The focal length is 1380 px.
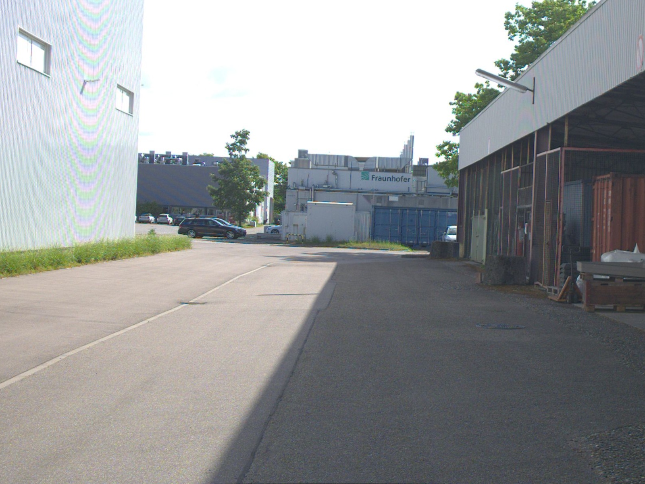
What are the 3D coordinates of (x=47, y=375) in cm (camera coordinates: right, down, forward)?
(-267, 129, 1340)

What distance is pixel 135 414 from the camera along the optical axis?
1089 cm

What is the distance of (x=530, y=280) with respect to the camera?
3409cm

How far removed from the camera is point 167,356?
50.4 ft

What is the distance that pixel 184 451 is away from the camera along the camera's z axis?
30.1 ft

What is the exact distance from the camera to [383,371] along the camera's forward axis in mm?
14160

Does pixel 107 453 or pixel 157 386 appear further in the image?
pixel 157 386

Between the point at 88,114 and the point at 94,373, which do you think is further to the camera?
the point at 88,114

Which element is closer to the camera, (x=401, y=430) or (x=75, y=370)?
(x=401, y=430)

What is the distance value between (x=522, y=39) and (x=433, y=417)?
61.9m

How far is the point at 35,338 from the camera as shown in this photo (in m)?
16.9

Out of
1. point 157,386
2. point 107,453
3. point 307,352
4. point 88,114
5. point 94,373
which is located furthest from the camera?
point 88,114

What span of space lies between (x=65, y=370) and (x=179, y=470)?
5.63 m

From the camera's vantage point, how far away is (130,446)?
9345 mm

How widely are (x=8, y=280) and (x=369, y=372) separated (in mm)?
15420

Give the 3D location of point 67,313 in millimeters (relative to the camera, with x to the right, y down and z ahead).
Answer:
(-3923, 1088, 21245)

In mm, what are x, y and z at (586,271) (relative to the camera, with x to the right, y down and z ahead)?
(5572, 612, 29109)

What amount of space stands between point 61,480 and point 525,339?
11.1 m

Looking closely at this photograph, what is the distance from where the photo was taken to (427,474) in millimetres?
8426

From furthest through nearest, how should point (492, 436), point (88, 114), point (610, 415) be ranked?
point (88, 114)
point (610, 415)
point (492, 436)

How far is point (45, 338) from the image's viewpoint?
17011mm

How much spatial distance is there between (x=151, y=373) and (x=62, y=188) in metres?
31.6

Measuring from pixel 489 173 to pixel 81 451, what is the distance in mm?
47627
